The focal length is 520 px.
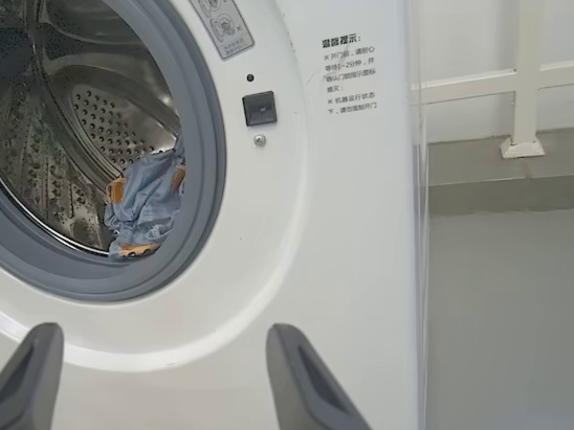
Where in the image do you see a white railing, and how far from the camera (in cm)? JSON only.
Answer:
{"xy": [526, 77], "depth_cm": 103.9}

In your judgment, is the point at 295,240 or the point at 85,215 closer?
the point at 295,240

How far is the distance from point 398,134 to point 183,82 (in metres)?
0.14

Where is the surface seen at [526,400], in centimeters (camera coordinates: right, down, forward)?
(27.5, 22.0, 66.7)

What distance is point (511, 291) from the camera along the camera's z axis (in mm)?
877

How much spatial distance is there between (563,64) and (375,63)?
0.87 m

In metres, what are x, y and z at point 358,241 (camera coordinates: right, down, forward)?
(0.046, 0.018, 0.363)

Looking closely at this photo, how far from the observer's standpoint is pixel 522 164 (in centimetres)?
107.2

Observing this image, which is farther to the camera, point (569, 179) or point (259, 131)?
point (569, 179)

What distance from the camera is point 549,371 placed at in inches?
28.00

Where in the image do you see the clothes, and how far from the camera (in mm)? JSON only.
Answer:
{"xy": [141, 199], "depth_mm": 521}

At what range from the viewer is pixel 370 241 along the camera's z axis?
14.24 inches

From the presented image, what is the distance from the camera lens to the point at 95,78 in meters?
0.65

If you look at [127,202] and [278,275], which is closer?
[278,275]

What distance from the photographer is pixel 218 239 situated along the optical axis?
40.7 centimetres

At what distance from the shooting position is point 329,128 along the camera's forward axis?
1.093ft

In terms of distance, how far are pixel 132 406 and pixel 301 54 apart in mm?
379

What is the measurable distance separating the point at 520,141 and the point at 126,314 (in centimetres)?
86.4

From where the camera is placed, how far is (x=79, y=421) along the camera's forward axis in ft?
1.74
